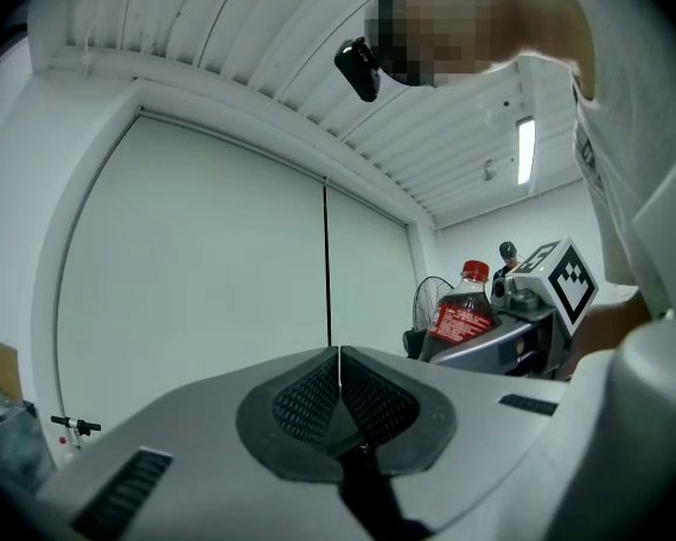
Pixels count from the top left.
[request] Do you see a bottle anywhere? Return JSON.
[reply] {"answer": true}
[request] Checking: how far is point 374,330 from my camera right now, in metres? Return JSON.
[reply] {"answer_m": 1.66}
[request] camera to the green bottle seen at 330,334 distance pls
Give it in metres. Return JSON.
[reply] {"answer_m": null}
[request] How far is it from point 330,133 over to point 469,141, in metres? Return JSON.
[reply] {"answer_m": 1.46}
